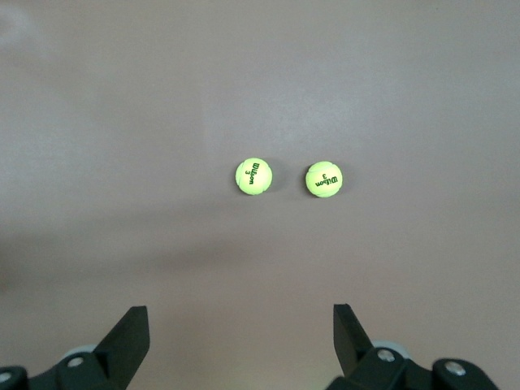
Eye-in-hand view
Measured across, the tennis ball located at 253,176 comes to 6.6 centimetres.
